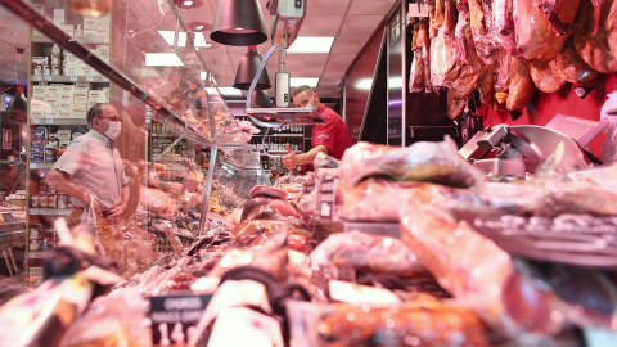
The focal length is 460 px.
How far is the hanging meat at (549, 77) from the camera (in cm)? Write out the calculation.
Edge pixels: (529, 62), (558, 91)
Physical size ≈ 26.4 cm
Size in the image = sqrt((558 - 529)^2 + (91 - 62)^2) = 41 px
Depth = focal length * physical size / size in the image = 460 * 26.4 / 41 = 296.2 cm
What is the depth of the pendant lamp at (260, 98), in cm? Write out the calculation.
Edge pixels: (251, 99), (270, 99)
Physical size ≈ 28.7 cm
Size in the image = 270 - 251 = 19 px
Depth = focal length * physical size / size in the image = 460 * 28.7 / 19 = 694.8 cm
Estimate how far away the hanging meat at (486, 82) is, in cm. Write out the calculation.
Edge pixels: (485, 64), (485, 104)
Physical size ≈ 34.4 cm
Size in the image = 104 - 64 = 40 px
Depth = focal length * physical size / size in the image = 460 * 34.4 / 40 = 395.6 cm
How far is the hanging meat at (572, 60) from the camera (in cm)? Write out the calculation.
Edge pixels: (565, 41), (593, 79)
Physical size ≈ 27.0 cm
Size in the image = sqrt((593 - 565)^2 + (79 - 41)^2) = 47 px
Depth = focal length * physical size / size in the image = 460 * 27.0 / 47 = 264.3 cm
